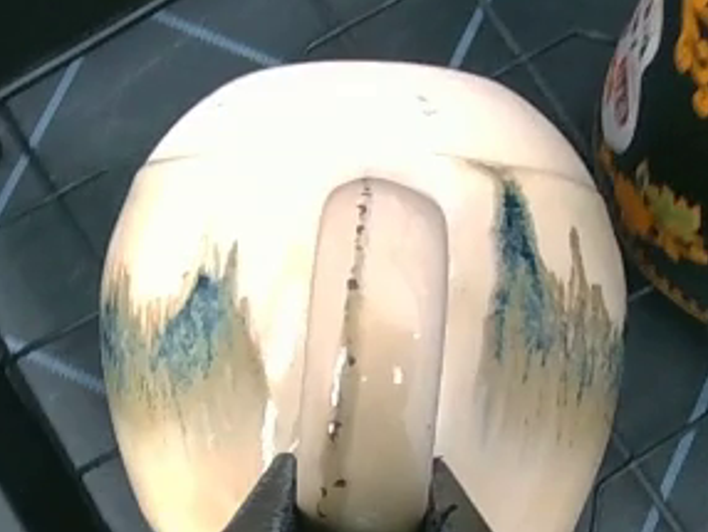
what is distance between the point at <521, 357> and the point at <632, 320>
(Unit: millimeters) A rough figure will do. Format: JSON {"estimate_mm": 129}
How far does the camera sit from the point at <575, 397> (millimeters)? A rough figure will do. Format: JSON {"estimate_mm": 161}
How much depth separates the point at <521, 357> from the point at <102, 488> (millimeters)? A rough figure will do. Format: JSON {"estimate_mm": 116}
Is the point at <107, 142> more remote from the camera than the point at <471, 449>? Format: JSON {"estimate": true}
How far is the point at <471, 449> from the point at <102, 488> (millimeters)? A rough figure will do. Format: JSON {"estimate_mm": 153}
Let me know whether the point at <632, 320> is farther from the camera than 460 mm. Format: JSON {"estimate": false}
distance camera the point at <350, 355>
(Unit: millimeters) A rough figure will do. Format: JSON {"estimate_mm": 128}
